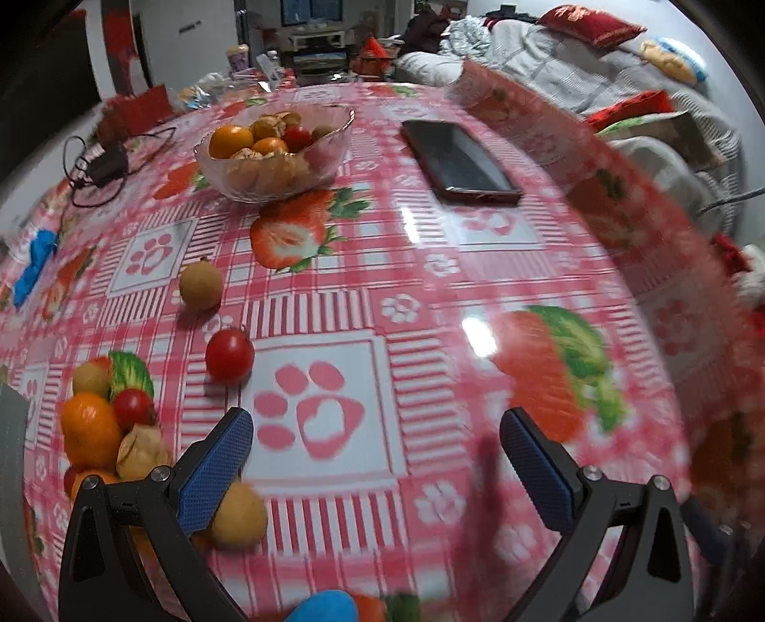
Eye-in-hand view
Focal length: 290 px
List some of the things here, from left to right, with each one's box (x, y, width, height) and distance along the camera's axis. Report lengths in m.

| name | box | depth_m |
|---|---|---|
| bright blue object | [178, 409, 76, 127] | 0.065 |
| clear glass bowl | [194, 104, 160, 100] | 0.168 |
| red cherry tomato | [205, 328, 50, 56] | 0.112 |
| orange tangerine | [208, 125, 46, 34] | 0.174 |
| orange tangerine | [253, 137, 36, 19] | 0.181 |
| red cherry tomato | [283, 126, 30, 27] | 0.192 |
| black smartphone | [402, 120, 120, 85] | 0.213 |

